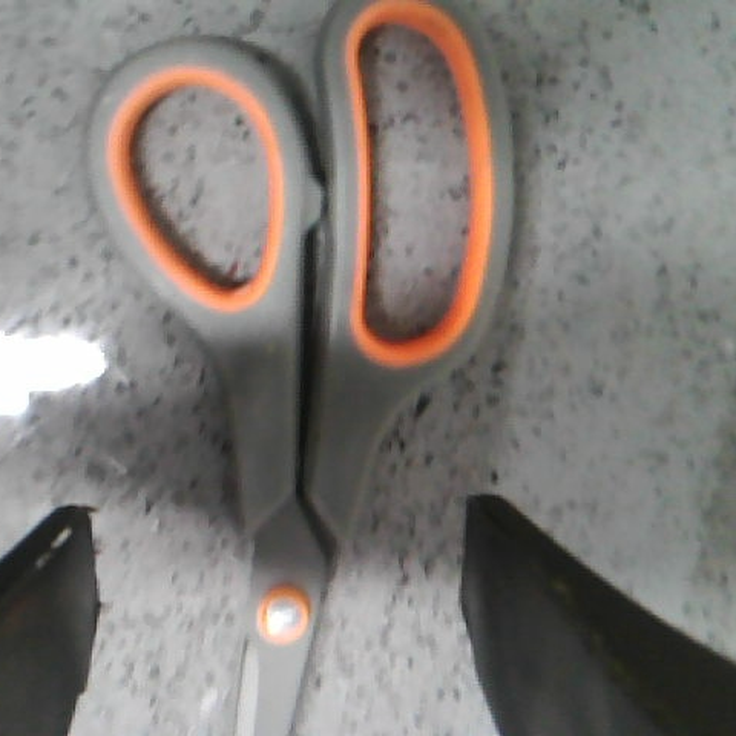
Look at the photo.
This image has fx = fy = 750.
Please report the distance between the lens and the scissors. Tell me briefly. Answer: The camera is separated from the scissors by 14.8 cm.
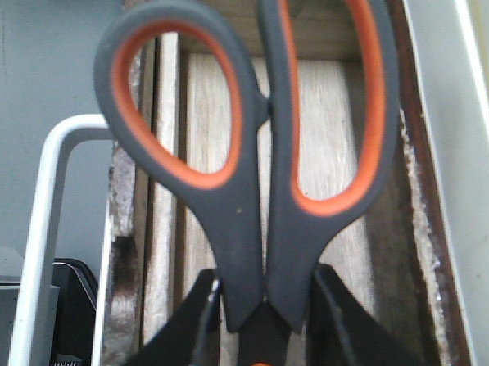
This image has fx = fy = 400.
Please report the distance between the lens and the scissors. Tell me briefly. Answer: The camera is separated from the scissors by 10.2 cm.
